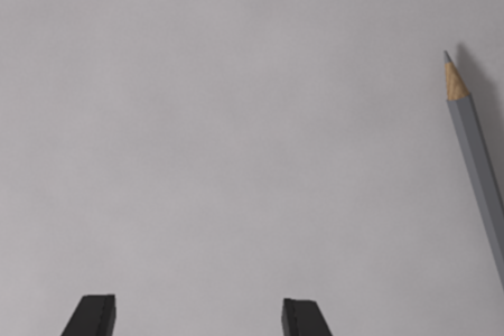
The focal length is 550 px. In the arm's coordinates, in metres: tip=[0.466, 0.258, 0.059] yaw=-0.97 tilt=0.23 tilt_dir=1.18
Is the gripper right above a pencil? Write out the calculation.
Pencil: at (494, 218)
Going straight down, the gripper lands at: (232, 183)
Gap right in the image ≈ 0.092 m
Gap up in the image ≈ -0.005 m
Image right, in the arm's axes = (cos(yaw), sin(yaw)) = (cos(-0.97), sin(-0.97)) = (0.565, -0.825)
Image up, in the arm's axes = (-sin(yaw), cos(yaw)) = (0.825, 0.565)
Move = gap right × image right + gap up × image up = 0.092 × (0.565, -0.825) + (-0.005) × (0.825, 0.565) = (0.048, -0.079) m
New position = tip + move = (0.466, 0.258) + (0.048, -0.079) = (0.514, 0.179) m
Length of the move = √(0.048² + (-0.079)²) = 0.092 m
Lined up (within 0.02 m)? 0.092 ≥ 0.02, so no
